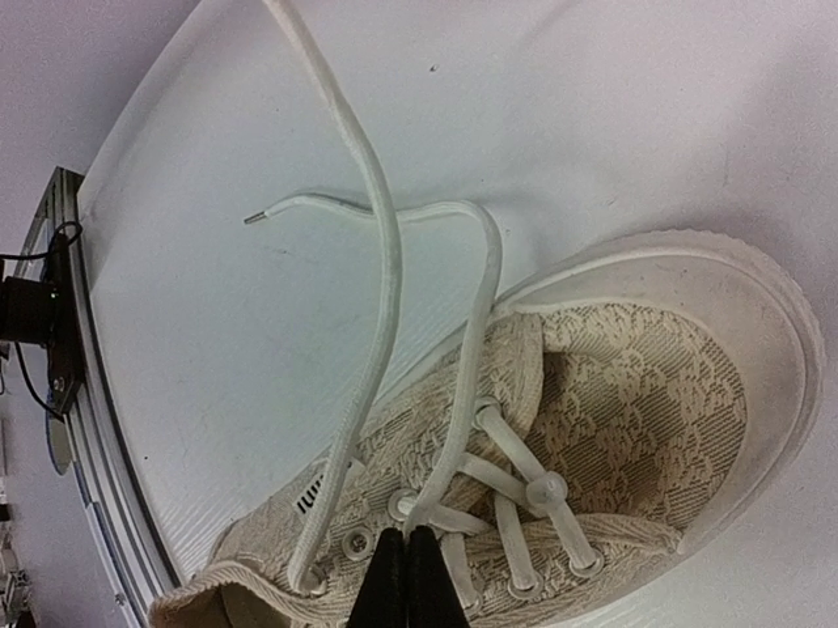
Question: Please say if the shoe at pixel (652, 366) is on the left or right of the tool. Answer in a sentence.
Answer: To line up with the shoe at pixel (652, 366), the gripper must shift right.

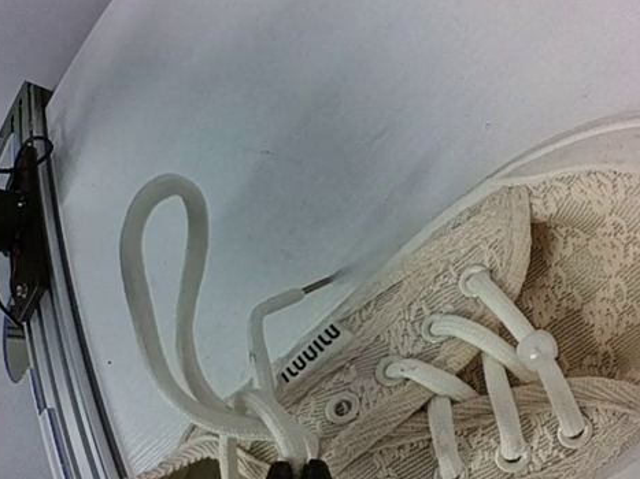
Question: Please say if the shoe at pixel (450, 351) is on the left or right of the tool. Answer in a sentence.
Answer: To line up with the shoe at pixel (450, 351), the gripper must shift right.

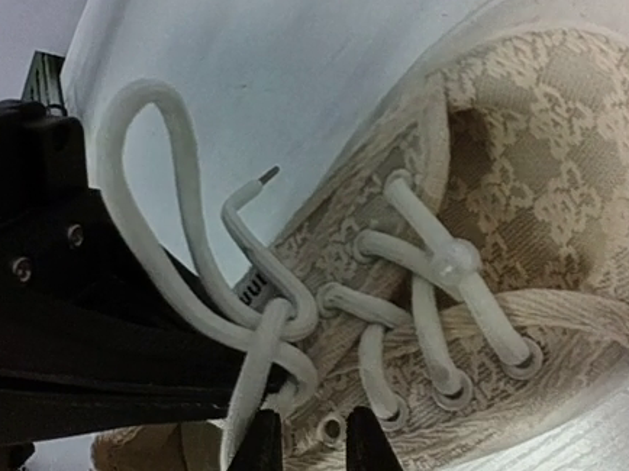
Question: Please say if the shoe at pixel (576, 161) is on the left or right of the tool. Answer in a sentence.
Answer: To line up with the shoe at pixel (576, 161), the gripper must shift right.

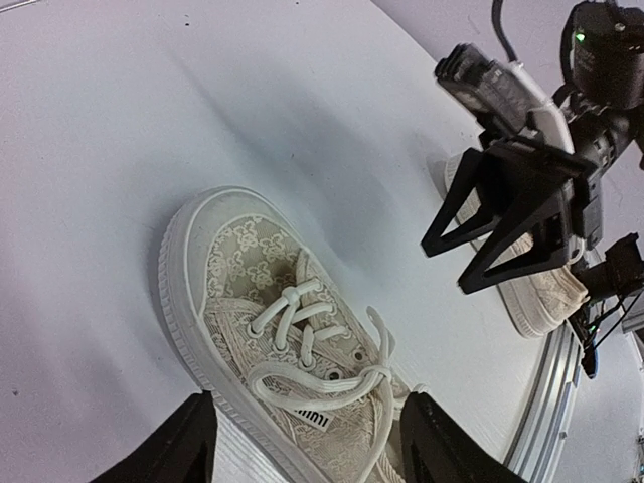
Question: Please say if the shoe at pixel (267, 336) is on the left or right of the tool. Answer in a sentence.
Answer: To line up with the shoe at pixel (267, 336), the gripper must shift left.

